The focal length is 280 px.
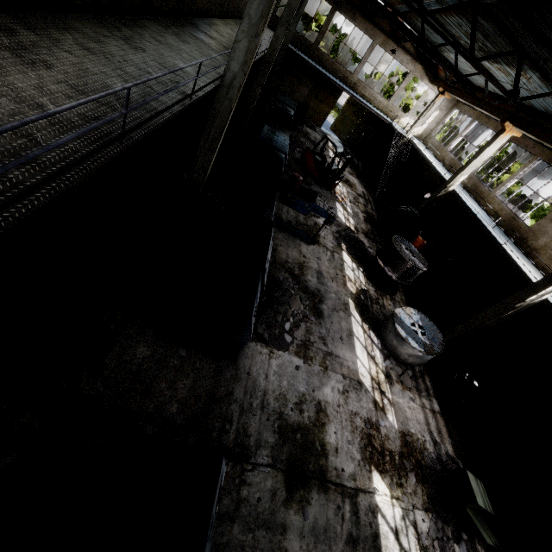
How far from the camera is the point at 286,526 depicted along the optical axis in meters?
5.21

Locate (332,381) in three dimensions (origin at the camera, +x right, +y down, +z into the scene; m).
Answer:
(1.63, 3.05, 7.96)

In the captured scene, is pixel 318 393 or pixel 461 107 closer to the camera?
pixel 318 393

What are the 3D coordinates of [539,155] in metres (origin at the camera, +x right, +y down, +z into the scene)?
(14.77, -6.74, 15.47)

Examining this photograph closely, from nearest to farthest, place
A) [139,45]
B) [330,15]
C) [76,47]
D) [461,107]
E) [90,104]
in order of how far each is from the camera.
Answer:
[90,104] < [76,47] < [139,45] < [330,15] < [461,107]

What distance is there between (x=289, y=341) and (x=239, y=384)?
213cm

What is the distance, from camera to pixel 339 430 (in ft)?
23.2

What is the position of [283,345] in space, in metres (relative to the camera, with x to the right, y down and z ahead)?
(0.21, 1.99, 7.89)

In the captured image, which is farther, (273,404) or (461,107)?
(461,107)

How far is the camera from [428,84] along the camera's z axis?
24.1 m

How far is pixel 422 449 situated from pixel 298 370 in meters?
4.39

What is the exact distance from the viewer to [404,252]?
40.6ft

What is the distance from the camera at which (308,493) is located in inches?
227

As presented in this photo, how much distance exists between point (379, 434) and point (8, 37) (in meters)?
10.6

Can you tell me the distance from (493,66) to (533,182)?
88.6 meters

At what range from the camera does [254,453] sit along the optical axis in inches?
226

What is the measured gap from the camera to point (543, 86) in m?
13.3

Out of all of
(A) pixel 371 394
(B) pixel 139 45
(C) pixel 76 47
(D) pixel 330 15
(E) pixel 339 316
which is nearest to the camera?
(C) pixel 76 47

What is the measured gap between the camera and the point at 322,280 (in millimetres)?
10914

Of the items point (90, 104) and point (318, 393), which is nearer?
point (90, 104)

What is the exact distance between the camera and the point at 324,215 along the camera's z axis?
11.1m

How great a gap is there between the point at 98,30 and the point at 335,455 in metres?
10.1

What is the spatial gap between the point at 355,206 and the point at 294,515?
1663cm
